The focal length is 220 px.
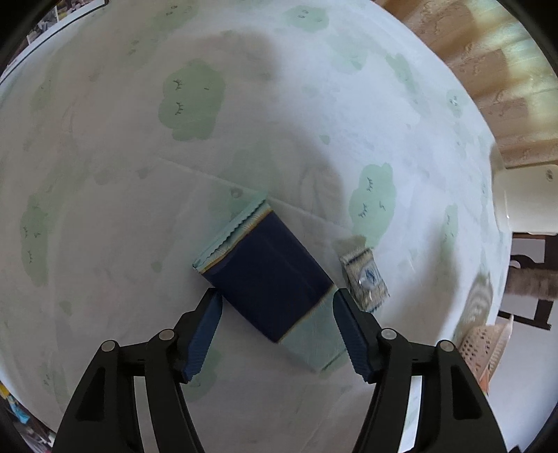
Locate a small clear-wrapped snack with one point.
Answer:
[366,277]

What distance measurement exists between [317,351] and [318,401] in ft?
0.20

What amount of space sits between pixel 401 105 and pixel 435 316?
0.757 feet

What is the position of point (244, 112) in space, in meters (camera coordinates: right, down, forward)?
(-0.022, -0.082, 0.123)

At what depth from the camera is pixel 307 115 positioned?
13.4 centimetres

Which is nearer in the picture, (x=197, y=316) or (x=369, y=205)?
(x=197, y=316)

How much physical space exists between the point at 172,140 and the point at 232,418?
21.0 cm

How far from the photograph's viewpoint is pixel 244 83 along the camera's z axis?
0.12 meters

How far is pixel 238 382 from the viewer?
4.98 inches

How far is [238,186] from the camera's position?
12.4 centimetres

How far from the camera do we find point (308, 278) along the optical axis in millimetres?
116

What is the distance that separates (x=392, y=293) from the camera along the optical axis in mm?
160

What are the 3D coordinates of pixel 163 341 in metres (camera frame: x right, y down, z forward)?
(-0.045, 0.041, 0.068)

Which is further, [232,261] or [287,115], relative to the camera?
[287,115]

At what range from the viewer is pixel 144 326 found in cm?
11.0

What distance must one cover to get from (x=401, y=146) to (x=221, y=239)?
17.1cm

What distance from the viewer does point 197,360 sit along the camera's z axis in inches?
2.83

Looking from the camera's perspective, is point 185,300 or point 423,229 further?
point 423,229
